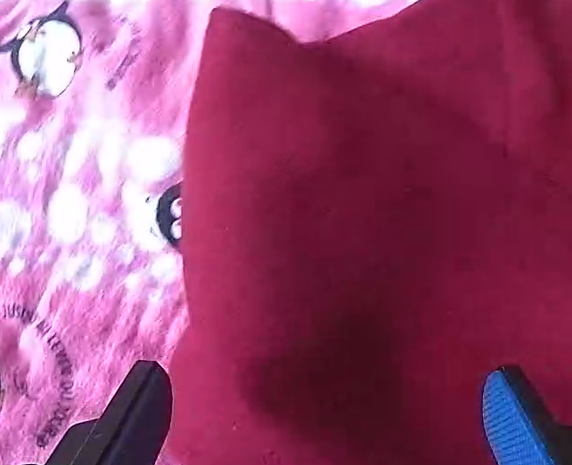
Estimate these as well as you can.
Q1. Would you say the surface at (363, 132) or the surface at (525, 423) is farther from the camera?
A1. the surface at (363, 132)

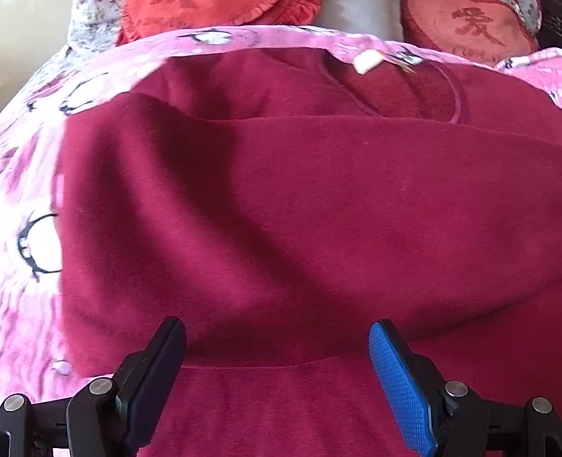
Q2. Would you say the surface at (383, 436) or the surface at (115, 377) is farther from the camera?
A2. the surface at (383, 436)

